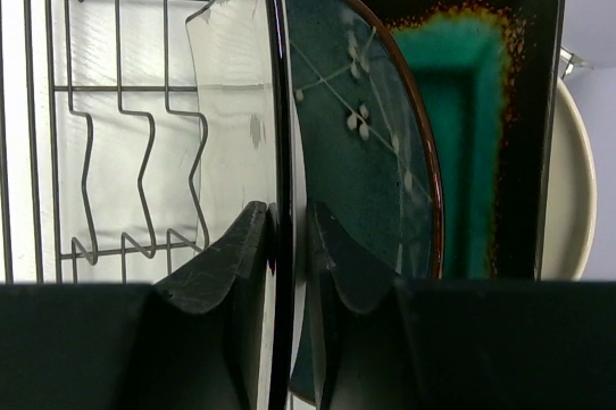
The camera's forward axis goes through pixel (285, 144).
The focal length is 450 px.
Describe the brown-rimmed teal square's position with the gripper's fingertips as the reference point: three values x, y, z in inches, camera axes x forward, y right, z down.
1.2, 3.1, -1.7
